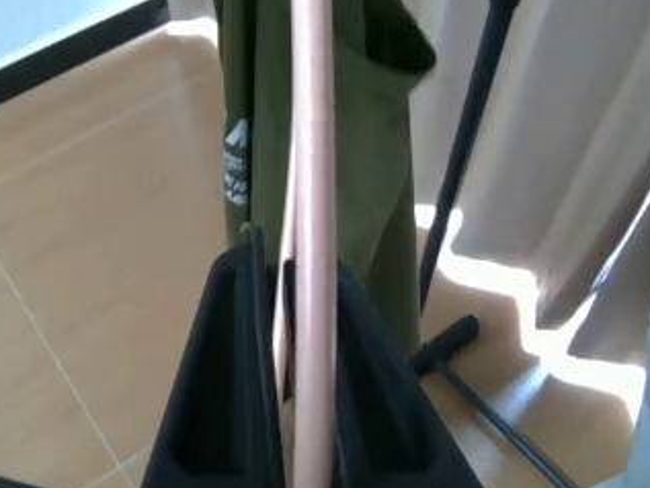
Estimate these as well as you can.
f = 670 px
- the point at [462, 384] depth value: 48 inches
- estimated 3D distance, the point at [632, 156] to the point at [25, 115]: 52 inches
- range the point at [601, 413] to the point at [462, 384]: 9 inches
